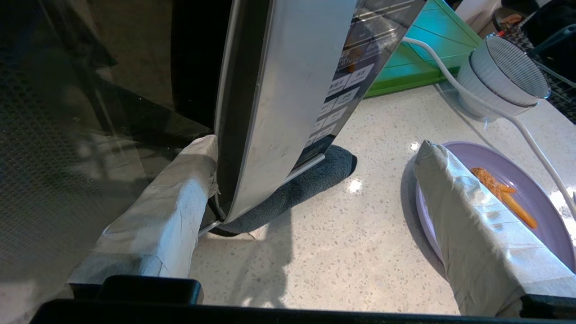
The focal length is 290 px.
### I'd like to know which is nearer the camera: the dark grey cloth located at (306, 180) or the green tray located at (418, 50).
the dark grey cloth

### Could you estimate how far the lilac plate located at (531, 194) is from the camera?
about 0.364 meters

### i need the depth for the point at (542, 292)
about 0.065 meters

